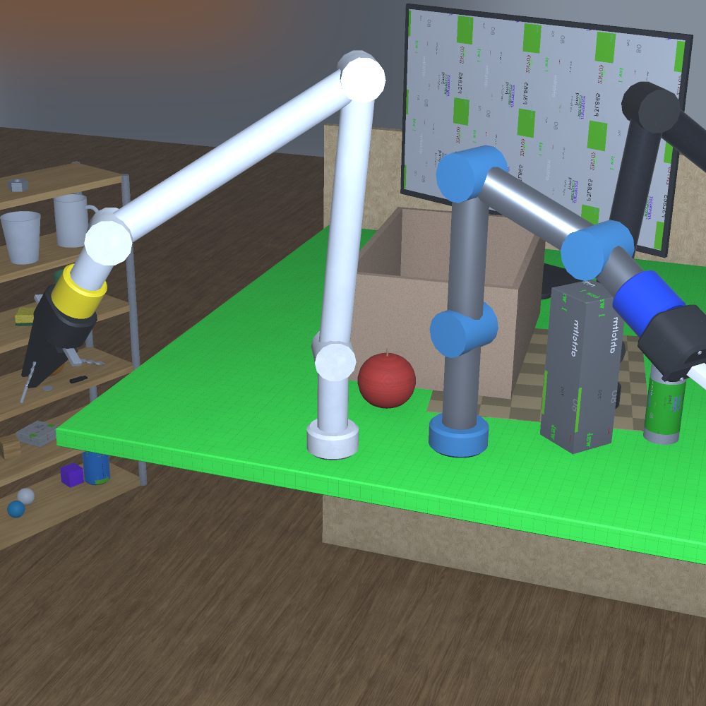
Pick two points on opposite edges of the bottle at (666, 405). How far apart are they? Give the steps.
Real size ≈ 4.6 cm
Edge pixels: (647, 403), (682, 407)
Size in the image = √((682 - 647)² + (407 - 403)²) = 35 px
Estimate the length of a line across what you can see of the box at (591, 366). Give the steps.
Real size ≈ 9.5 cm
Edge pixels: (546, 363), (618, 369)
Size in the image = √((618 - 546)² + (369 - 363)²) = 72 px
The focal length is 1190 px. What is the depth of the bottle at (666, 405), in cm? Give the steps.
Depth = focal length × real size / size in the image = 1190 × 4.6 / 35 = 156.4 cm
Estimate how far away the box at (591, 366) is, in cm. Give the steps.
Depth = focal length × real size / size in the image = 1190 × 9.5 / 72 = 157.0 cm
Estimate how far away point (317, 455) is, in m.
1.564
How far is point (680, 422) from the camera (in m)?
1.617
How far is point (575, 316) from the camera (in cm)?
153.0
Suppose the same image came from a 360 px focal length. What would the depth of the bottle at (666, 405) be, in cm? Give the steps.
Depth = focal length × real size / size in the image = 360 × 4.6 / 35 = 47.3 cm
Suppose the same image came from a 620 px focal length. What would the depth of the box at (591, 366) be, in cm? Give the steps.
Depth = focal length × real size / size in the image = 620 × 9.5 / 72 = 81.8 cm
